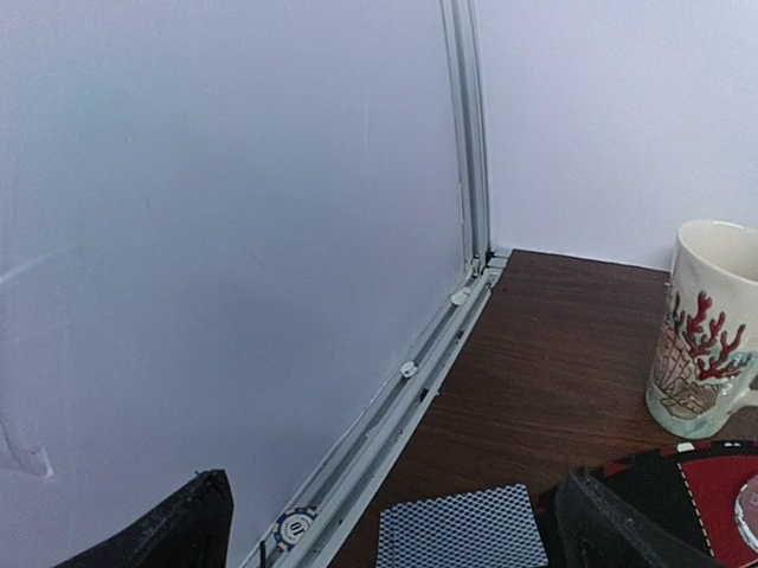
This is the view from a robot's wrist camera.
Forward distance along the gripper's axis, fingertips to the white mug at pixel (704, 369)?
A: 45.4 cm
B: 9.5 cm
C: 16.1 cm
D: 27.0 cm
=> B
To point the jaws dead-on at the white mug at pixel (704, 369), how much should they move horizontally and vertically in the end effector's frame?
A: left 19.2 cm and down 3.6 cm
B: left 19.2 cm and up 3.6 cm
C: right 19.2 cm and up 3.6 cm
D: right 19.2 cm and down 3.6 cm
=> D
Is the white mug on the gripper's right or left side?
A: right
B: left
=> A
